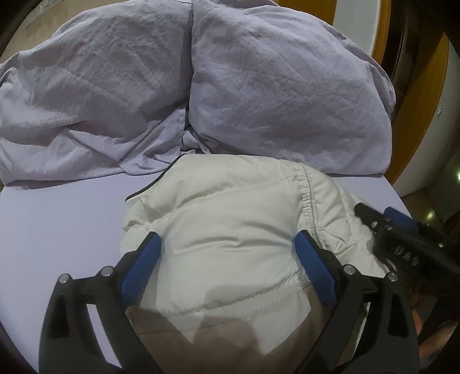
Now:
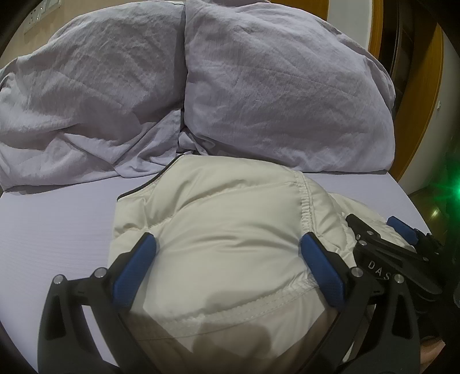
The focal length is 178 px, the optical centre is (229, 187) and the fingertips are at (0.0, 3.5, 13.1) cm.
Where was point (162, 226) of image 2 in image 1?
[166, 224]
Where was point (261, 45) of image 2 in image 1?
[268, 51]
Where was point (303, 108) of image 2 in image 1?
[305, 113]
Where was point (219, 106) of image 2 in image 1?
[224, 109]
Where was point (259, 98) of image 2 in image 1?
[263, 102]
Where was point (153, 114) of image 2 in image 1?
[158, 112]
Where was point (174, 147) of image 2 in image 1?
[178, 145]
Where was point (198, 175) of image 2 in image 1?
[201, 174]
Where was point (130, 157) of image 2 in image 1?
[136, 154]
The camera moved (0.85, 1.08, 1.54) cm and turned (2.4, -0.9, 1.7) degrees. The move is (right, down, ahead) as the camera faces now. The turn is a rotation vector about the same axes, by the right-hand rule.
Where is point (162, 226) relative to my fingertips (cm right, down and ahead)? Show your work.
Match in image 1: (166, 224)
Lens distortion: too large to triangulate
Depth by eye ≈ 12.3 cm
Right of the camera ≈ -5.0 cm
Down from the camera ≈ 2.9 cm
Offset = (right, down, depth) - fingertips = (-5.0, 2.9, 12.3) - (0.0, 3.5, 13.1) = (-5.0, -0.6, -0.8) cm
Between the fingers? maybe
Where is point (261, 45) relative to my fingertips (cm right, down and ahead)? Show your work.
Match in image 1: (268, 51)
Lens distortion: too large to triangulate
Depth by eye ≈ 19.5 cm
Right of the camera ≈ 4.7 cm
Down from the camera ≈ -20.6 cm
Offset = (right, down, depth) - fingertips = (4.7, -20.6, 19.5) - (0.0, 3.5, 13.1) = (4.7, -24.1, 6.4) cm
Between the fingers? no
